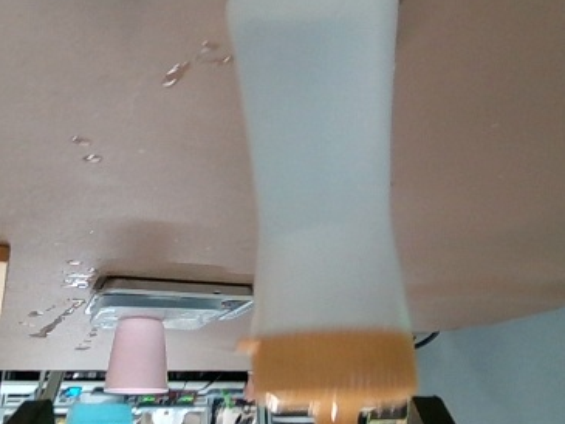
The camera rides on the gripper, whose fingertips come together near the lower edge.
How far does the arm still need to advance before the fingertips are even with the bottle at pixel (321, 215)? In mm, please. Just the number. 33
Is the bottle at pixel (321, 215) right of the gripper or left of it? right
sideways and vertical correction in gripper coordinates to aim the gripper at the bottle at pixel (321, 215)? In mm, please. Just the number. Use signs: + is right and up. [26, 47]
